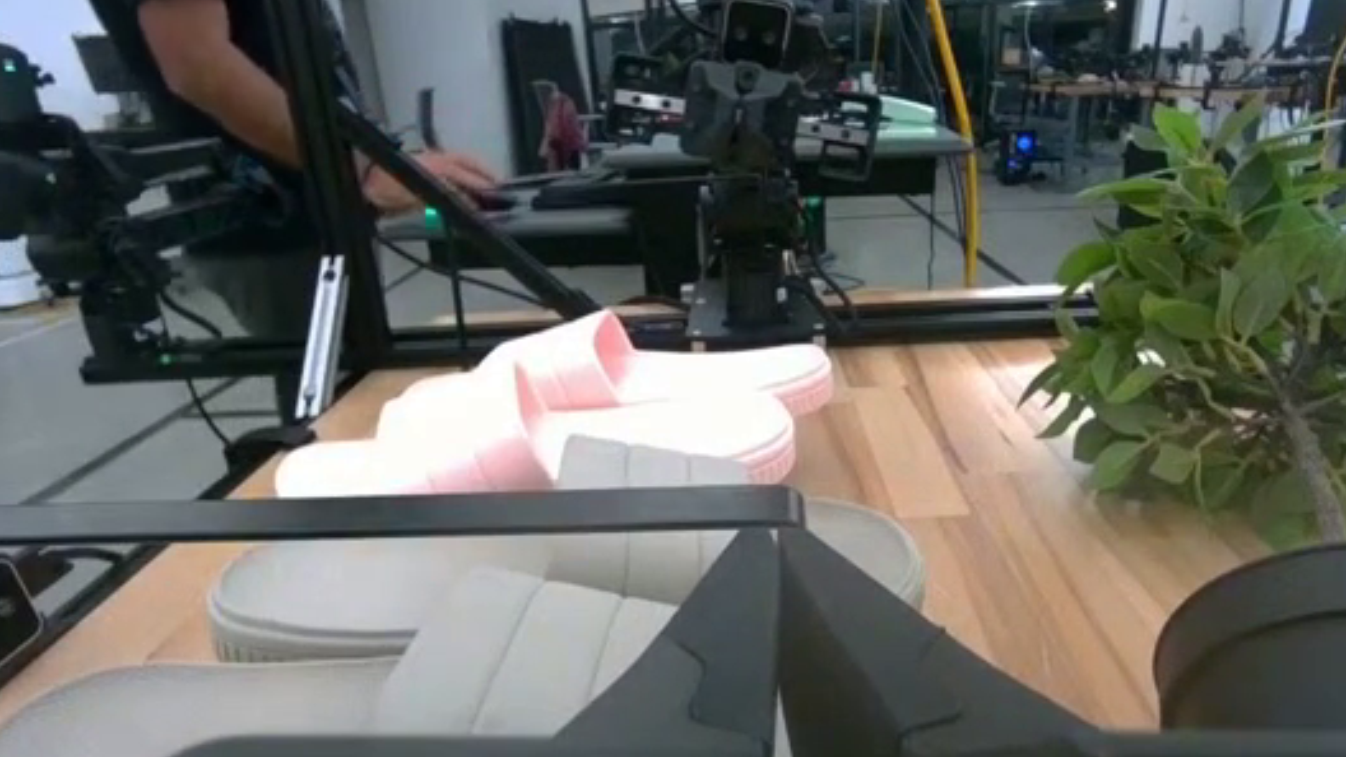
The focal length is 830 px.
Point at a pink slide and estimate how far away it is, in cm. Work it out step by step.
Location: (470, 432)
Endpoints: (376, 433), (792, 421)
Size in pixels = √((792 - 376)² + (433 - 421)²) = 416 px
Physical size ≈ 20.2 cm
Distance = focal length · physical size / size in pixels = 830 · 20.2 / 416 = 40.3 cm
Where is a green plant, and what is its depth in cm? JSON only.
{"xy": [1286, 383], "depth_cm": 38.7}
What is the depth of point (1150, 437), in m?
0.421
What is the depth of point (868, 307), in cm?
80.5
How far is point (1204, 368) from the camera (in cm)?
40.2
